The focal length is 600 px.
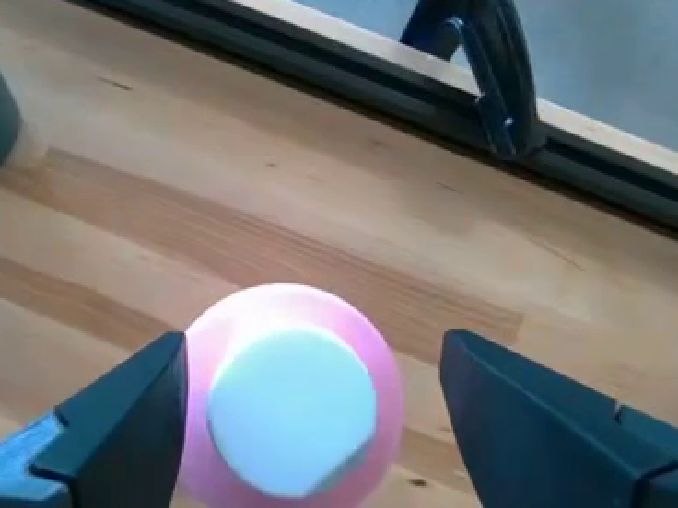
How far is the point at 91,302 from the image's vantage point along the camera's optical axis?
245 mm

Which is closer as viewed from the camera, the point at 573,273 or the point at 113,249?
the point at 113,249

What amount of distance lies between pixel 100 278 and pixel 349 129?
0.433ft

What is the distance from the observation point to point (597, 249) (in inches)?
11.32

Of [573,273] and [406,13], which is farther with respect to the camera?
[406,13]

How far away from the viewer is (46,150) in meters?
0.256

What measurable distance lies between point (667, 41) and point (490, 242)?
1.360 m

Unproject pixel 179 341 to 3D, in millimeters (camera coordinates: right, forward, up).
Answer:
(-26, 96, -14)

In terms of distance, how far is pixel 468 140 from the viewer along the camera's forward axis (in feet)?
0.912

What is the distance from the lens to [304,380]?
0.098m

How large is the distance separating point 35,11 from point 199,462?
0.831 ft

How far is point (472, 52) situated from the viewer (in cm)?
27.0

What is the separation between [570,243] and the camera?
28.6cm

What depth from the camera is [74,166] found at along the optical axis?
0.843 feet

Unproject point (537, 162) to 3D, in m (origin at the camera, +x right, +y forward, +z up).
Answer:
(0.086, 0.275, 0.040)

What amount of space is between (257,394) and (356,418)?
0.055 ft

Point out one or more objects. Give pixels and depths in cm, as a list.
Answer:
- pink squeeze bottle (286, 402): 9.7 cm

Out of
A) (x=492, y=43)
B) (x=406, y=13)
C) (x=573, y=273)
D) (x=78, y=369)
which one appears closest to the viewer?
(x=78, y=369)
